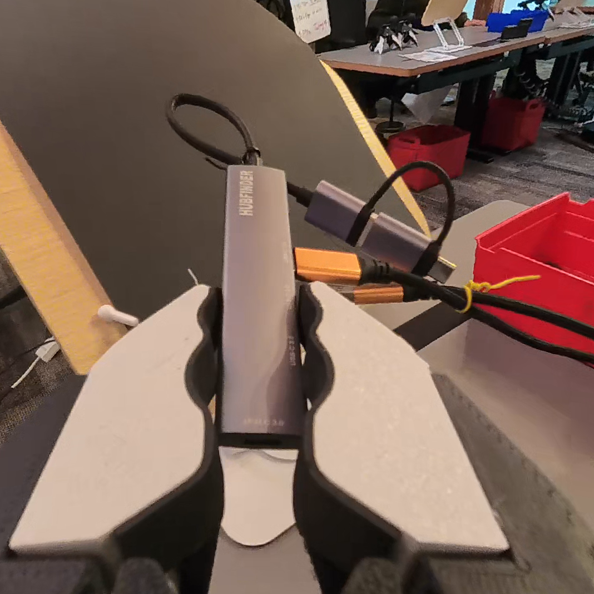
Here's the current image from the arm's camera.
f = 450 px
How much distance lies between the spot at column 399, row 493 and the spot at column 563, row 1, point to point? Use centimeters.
Approximately 398.6 centimeters.
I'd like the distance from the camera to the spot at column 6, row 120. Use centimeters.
The spot at column 6, row 120 sits about 27.9 centimeters away.
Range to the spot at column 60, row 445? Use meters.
About 0.072 meters.
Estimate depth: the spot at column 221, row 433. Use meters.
Roughly 0.099 meters from the viewpoint.
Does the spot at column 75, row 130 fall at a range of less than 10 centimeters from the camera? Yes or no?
No.
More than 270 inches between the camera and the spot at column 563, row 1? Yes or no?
No.
